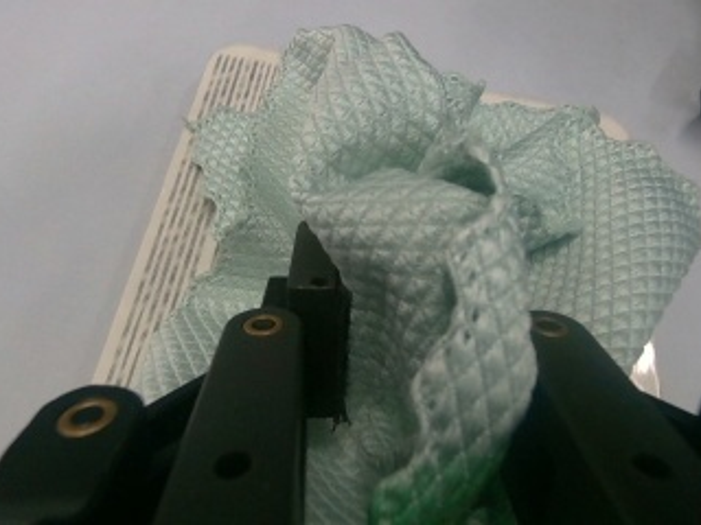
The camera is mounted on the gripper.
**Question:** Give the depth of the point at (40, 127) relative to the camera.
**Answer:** roughly 13.7 cm

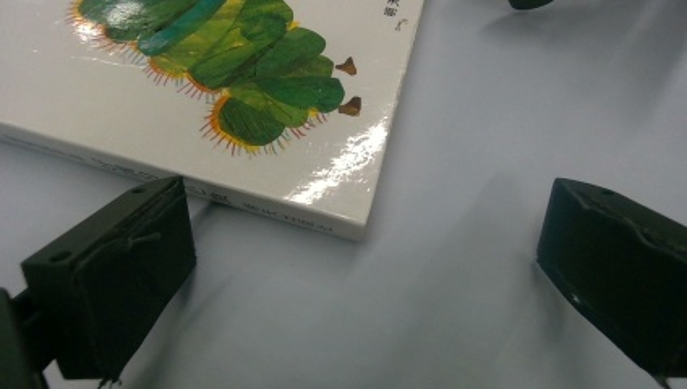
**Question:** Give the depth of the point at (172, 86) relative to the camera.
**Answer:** roughly 8.7 cm

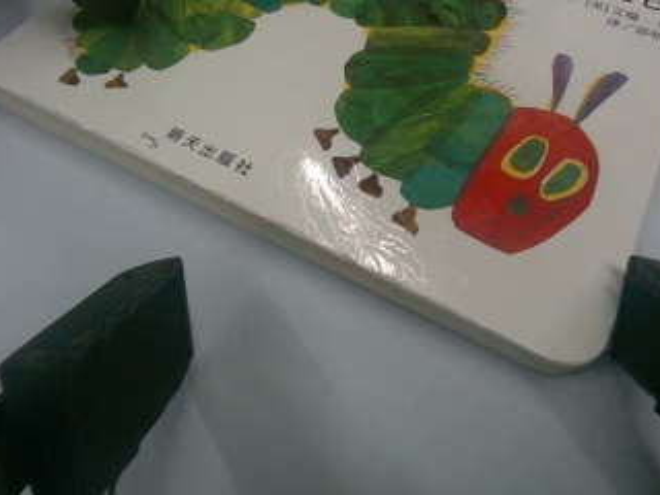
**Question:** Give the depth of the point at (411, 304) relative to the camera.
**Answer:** roughly 8.8 cm

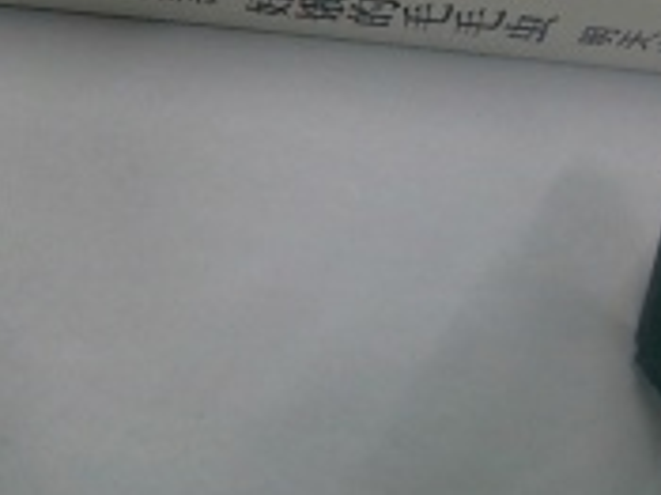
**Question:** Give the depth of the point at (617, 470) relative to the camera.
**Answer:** roughly 9.9 cm

